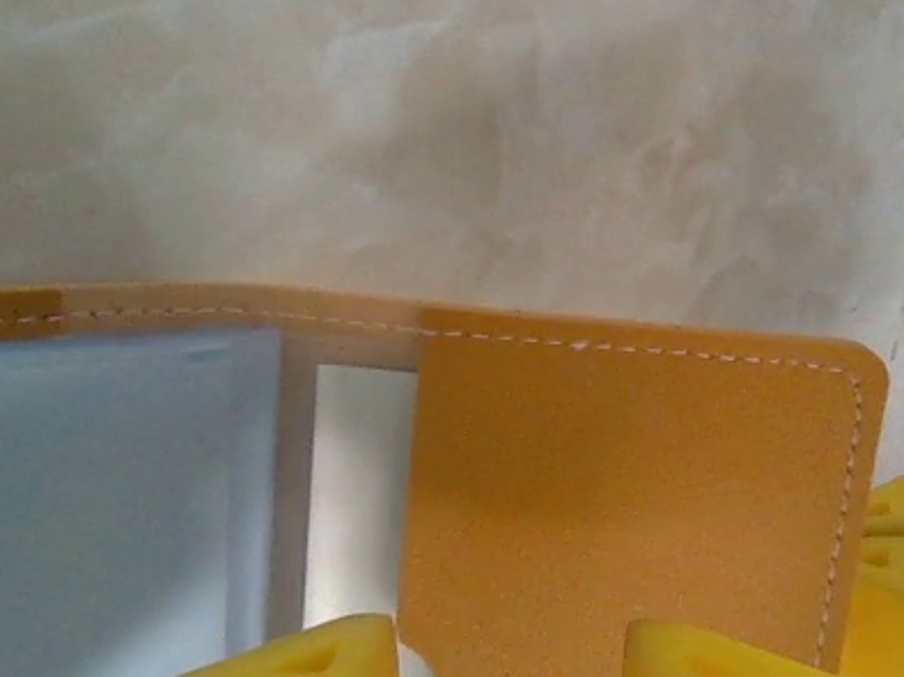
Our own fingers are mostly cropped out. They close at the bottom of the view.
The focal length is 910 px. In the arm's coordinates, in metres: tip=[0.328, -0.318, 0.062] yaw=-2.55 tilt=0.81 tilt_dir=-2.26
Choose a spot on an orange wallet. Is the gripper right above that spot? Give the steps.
Orange wallet: at (613, 476)
Going straight down, the gripper lands at: (365, 578)
Gap right in the picture ≈ 0.023 m
Gap up in the picture ≈ 0.014 m
Picture right, in the arm's axes = (cos(yaw), sin(yaw)) = (cos(-2.55), sin(-2.55)) = (-0.830, -0.558)
Picture up, in the arm's axes = (-sin(yaw), cos(yaw)) = (0.558, -0.830)
Move = gap right × picture right + gap up × picture up = 0.023 × (-0.830, -0.558) + 0.014 × (0.558, -0.830) = (-0.011, -0.024) m
New position = tip + move = (0.328, -0.318) + (-0.011, -0.024) = (0.317, -0.342) m
Distance to move = √((-0.011)² + (-0.024)²) = 0.026 m
Lined up (within 0.02 m)? 0.026 ≥ 0.02, so no
